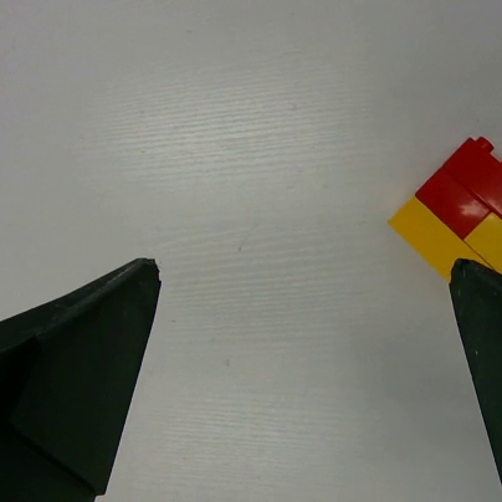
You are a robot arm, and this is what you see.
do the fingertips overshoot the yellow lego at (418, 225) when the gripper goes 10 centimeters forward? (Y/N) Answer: Y
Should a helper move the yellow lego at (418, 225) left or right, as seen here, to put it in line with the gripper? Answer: left
